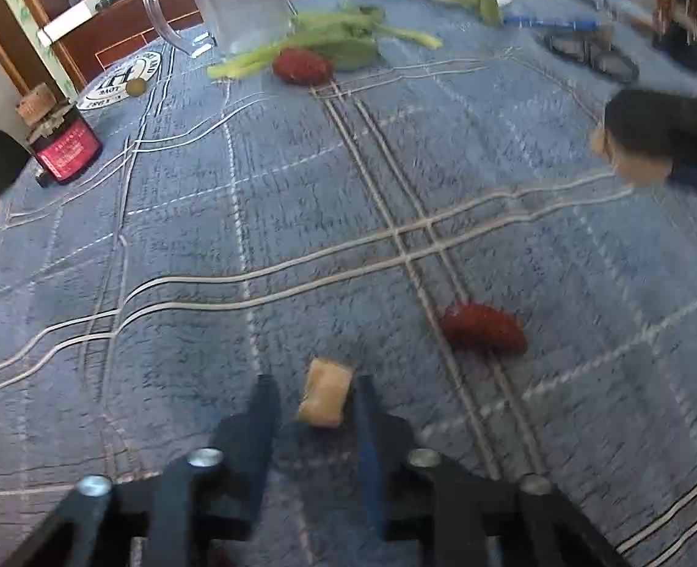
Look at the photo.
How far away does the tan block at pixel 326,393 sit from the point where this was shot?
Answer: 110 millimetres
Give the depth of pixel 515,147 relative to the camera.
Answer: 183 millimetres
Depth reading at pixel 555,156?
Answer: 176 millimetres
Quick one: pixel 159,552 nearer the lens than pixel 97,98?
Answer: yes
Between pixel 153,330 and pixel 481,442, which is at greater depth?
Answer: pixel 153,330
